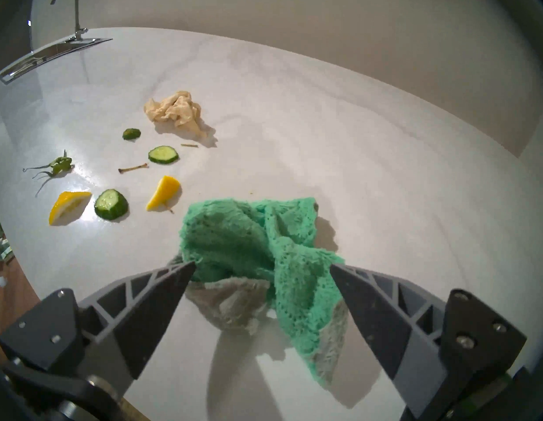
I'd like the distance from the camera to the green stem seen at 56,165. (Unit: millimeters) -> 171
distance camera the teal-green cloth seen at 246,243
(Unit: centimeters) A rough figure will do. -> 13
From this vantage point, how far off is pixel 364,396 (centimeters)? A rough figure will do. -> 11
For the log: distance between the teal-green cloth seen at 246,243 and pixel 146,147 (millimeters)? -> 177
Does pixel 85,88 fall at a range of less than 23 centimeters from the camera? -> No
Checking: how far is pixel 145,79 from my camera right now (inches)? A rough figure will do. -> 14
